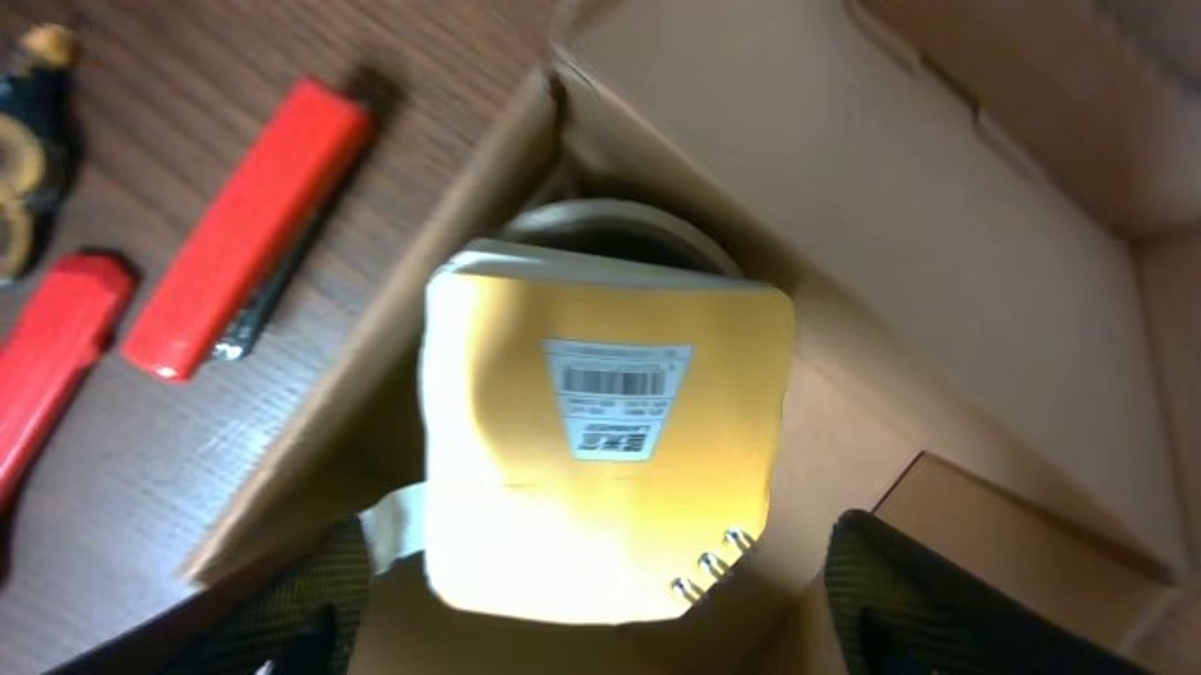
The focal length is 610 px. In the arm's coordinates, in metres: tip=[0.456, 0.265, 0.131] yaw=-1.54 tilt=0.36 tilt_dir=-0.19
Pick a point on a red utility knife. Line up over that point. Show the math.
Red utility knife: at (51, 347)
Spot straight below the gripper: (580, 480)
Offset right in the picture ≈ -0.175 m
Offset up in the picture ≈ 0.020 m
Picture right, in the arm's axes = (cos(yaw), sin(yaw)) = (cos(-1.54), sin(-1.54)) = (0.031, -1.000)
Picture up, in the arm's axes = (-sin(yaw), cos(yaw)) = (1.000, 0.031)
Move = offset right * picture right + offset up * picture up = -0.175 * (0.031, -1.000) + 0.020 * (1.000, 0.031) = (0.015, 0.176) m
Goal = tip + move = (0.456, 0.265) + (0.015, 0.176) = (0.471, 0.441) m
Length of the move = sqrt(0.015^2 + 0.176^2) = 0.177 m
Lined up before the move (within 0.02 m)? 0.177 >= 0.02, so no
